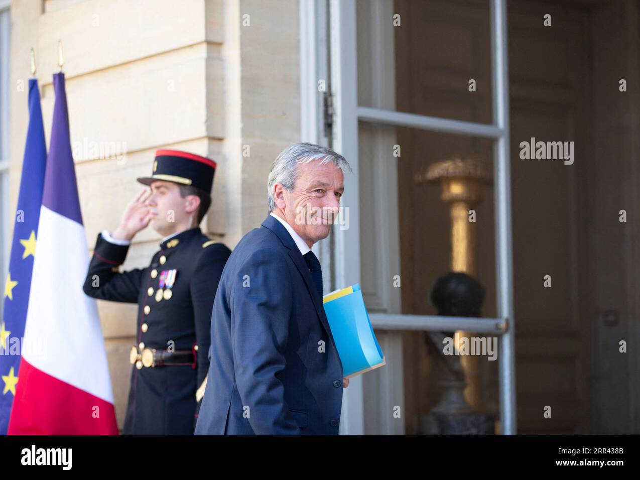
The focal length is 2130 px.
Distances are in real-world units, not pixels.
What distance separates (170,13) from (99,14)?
64cm

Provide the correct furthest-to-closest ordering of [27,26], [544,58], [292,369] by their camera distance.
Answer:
1. [544,58]
2. [27,26]
3. [292,369]

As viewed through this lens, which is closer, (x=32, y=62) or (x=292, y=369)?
(x=292, y=369)

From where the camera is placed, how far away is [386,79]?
8461 mm

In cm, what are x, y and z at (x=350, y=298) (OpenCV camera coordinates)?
(8, 15, 544)

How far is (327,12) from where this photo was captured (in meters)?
8.23

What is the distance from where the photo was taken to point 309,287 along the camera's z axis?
5.18 m

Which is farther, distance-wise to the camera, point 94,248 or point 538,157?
point 538,157

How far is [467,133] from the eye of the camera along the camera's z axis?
8.59m

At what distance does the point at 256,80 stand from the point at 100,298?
1011 mm

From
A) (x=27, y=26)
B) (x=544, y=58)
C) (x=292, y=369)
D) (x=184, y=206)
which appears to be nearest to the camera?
(x=292, y=369)

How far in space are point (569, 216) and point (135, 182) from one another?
411 centimetres

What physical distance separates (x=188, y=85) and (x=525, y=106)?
3856 millimetres

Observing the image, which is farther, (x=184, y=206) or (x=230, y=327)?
(x=184, y=206)

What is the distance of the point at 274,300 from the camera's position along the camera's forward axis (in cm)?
491

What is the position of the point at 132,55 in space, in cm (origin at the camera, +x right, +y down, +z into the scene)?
(-74, -72, 838)

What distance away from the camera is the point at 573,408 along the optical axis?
11569 millimetres

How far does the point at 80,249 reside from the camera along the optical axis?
772 cm

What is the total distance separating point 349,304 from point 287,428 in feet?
2.26

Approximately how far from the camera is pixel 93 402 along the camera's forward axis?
7.52 meters

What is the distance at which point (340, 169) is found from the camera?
5328 mm

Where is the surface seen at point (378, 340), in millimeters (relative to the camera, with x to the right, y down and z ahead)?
(220, 379, 8070)
